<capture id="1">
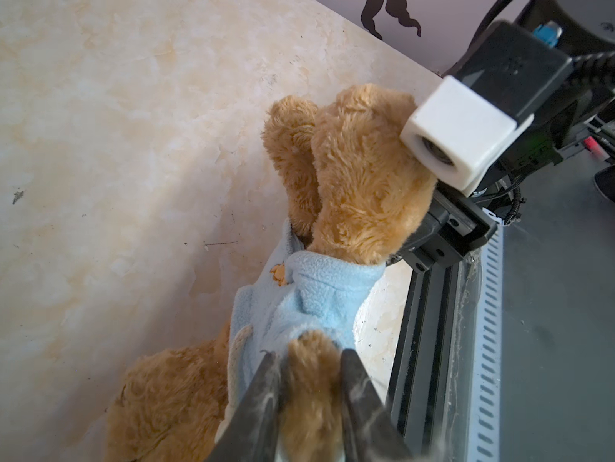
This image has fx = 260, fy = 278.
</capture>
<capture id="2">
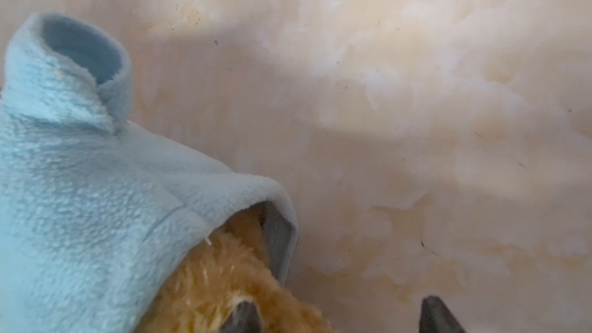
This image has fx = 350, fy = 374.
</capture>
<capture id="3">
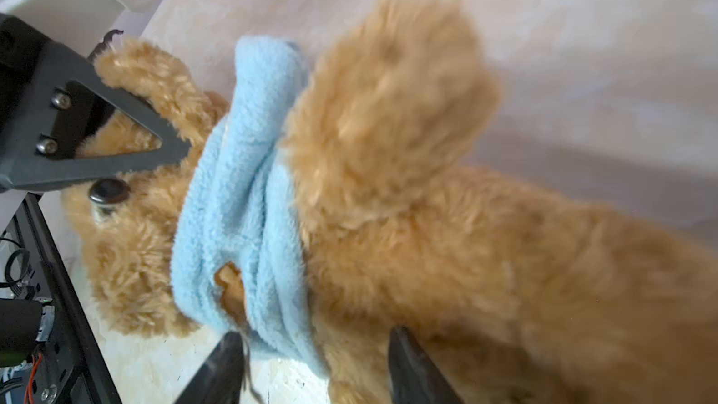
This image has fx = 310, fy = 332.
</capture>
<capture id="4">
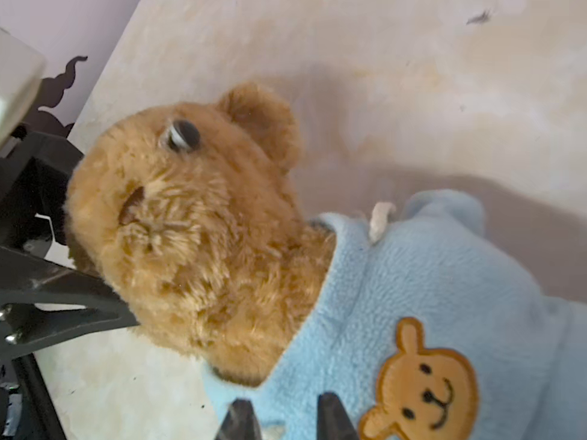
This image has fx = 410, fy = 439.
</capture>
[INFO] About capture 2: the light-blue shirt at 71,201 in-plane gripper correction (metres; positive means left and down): [+0.075, -0.023]
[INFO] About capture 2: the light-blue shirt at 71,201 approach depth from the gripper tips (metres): 0.019
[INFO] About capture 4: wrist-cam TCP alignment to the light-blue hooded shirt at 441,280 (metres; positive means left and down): [-0.054, -0.001]
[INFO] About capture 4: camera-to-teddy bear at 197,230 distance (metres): 0.152
